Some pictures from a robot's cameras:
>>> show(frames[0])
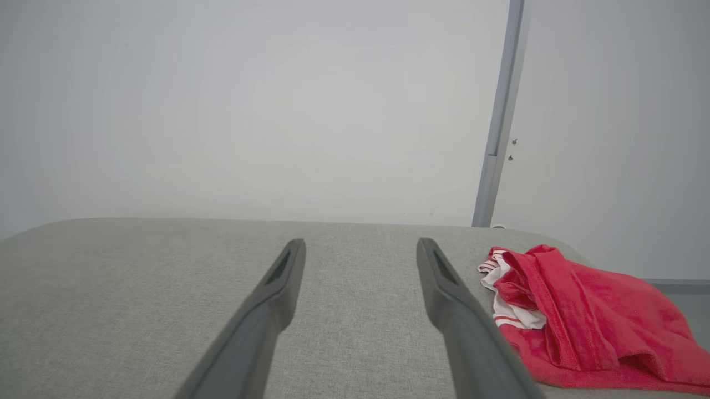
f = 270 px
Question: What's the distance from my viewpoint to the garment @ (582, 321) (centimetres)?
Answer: 23.3 cm

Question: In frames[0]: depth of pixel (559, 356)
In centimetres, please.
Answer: 23.2 cm

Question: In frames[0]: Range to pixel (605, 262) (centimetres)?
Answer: 70.6 cm

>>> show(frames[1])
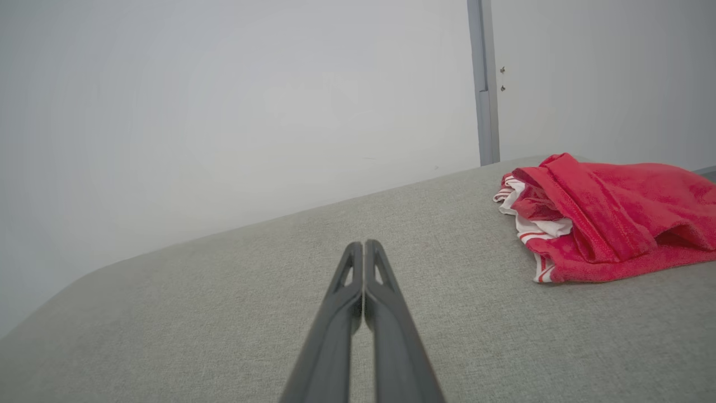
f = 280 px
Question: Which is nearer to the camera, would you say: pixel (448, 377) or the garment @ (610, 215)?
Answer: pixel (448, 377)

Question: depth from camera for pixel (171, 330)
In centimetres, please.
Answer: 30.9 cm

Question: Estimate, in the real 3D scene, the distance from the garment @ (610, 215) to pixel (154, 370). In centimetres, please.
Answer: 44.6 cm

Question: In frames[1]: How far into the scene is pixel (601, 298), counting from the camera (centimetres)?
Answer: 20.6 cm

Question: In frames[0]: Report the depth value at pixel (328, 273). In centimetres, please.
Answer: 35.0 cm

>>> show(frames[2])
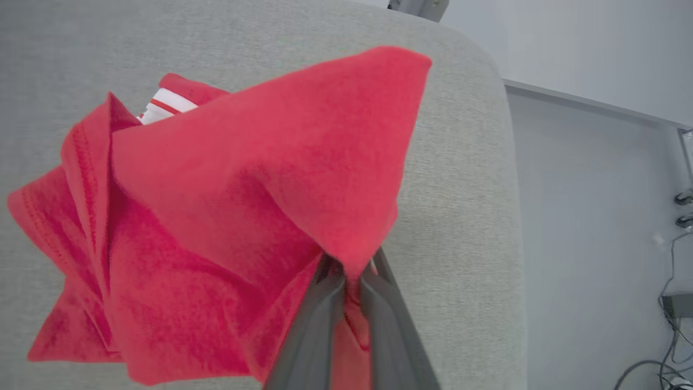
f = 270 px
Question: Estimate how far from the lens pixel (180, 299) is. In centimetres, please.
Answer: 14.8 cm

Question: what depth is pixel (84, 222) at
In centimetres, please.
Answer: 14.4 cm

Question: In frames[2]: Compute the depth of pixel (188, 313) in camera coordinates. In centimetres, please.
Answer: 14.6 cm

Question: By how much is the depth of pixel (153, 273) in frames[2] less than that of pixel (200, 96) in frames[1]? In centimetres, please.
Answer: 41.6 cm

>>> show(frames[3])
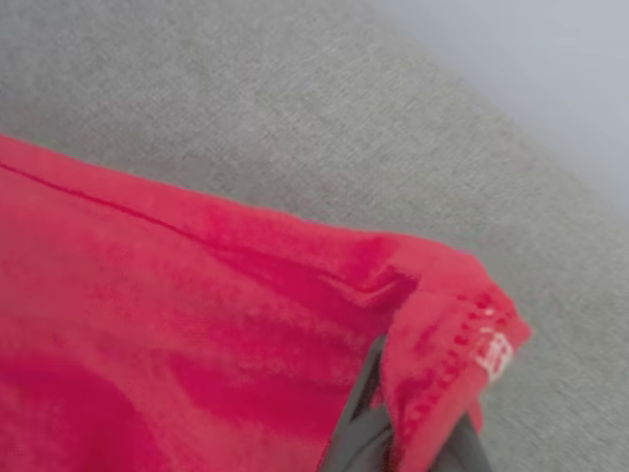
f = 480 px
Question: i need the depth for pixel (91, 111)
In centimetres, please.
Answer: 25.9 cm

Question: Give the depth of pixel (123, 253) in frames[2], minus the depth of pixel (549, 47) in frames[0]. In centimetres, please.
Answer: -38.0 cm

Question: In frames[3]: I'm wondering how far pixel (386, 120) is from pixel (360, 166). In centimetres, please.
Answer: 3.2 cm

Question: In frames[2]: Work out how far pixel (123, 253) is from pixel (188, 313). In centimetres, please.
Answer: 5.2 cm

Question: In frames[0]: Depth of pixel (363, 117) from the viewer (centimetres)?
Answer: 58.1 cm

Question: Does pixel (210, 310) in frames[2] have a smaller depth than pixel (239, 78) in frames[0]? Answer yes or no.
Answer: yes

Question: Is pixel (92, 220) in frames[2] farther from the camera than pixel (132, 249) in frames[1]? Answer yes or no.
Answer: no

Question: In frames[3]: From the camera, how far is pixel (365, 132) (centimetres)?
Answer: 25.6 cm

